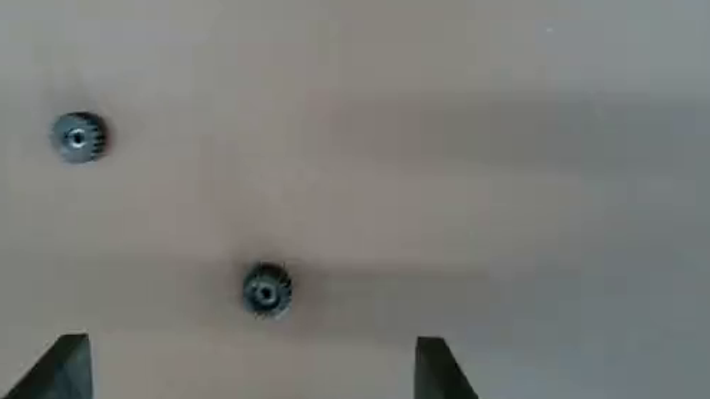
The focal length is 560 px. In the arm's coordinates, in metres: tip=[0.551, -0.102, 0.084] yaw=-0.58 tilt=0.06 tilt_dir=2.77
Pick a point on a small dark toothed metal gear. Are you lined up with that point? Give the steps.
Small dark toothed metal gear: at (265, 285)
Where the gripper would land: (283, 252)
Gap right in the image ~ -0.008 m
Gap up in the image ~ -0.012 m
Image right, in the arm's axes = (cos(yaw), sin(yaw)) = (cos(-0.58), sin(-0.58)) = (0.836, -0.548)
Image up, in the arm's axes = (-sin(yaw), cos(yaw)) = (0.548, 0.836)
Move = gap right * image right + gap up * image up = -0.008 * (0.836, -0.548) + (-0.012) * (0.548, 0.836) = (-0.013, -0.006) m
Target = tip + move = (0.551, -0.102) + (-0.013, -0.006) = (0.538, -0.108) m
Length of the move = sqrt((-0.013)**2 + (-0.006)**2) = 0.014 m
Lined up (within 0.02 m)? 0.014 < 0.02, so yes
